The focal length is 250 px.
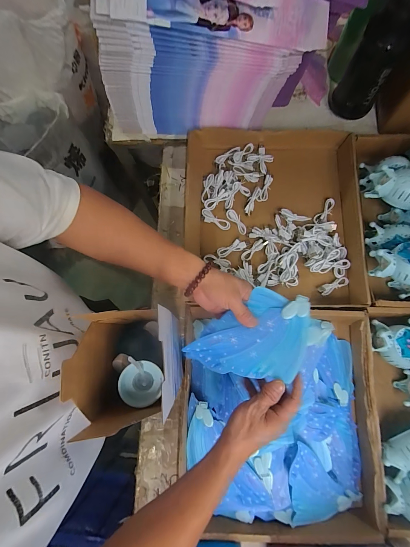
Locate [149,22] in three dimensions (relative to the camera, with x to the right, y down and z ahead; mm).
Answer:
(-82, -371, 395)

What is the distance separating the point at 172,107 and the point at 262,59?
198mm

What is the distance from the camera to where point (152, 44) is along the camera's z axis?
0.424m

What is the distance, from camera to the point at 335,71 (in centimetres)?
66.6

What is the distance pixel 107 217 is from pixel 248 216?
34.5 cm

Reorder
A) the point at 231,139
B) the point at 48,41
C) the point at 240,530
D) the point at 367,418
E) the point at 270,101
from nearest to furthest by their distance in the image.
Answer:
the point at 240,530 → the point at 367,418 → the point at 270,101 → the point at 231,139 → the point at 48,41

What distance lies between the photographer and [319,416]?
16.77 inches

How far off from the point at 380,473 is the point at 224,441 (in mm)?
334

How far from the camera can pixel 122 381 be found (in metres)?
0.282

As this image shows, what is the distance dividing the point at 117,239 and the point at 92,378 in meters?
0.171

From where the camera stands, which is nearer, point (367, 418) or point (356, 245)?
point (367, 418)

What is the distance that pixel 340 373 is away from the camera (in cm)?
48.7

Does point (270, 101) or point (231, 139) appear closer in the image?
point (270, 101)

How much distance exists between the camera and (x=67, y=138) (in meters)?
0.880

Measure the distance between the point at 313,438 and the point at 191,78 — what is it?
67.2 centimetres

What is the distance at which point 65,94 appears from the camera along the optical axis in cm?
99.1

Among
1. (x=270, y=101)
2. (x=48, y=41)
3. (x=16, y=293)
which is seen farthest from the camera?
(x=48, y=41)

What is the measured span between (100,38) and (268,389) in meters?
0.590

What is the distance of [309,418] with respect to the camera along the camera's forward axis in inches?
16.72

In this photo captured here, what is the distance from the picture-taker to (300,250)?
549 millimetres

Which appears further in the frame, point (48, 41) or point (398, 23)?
point (48, 41)

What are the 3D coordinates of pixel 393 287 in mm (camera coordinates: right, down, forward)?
(406, 33, 530)

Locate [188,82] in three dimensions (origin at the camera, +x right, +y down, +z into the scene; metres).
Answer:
(-0.029, -0.352, 0.485)
